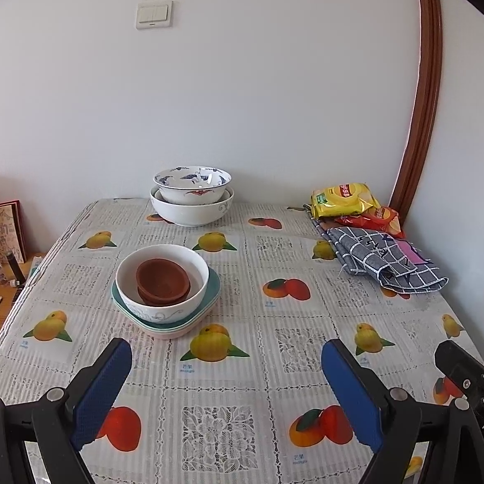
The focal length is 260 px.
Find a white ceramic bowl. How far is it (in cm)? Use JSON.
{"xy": [155, 310], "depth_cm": 28.0}
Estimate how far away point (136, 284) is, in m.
0.32
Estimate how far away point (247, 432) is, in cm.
23.7
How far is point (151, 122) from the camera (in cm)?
56.0
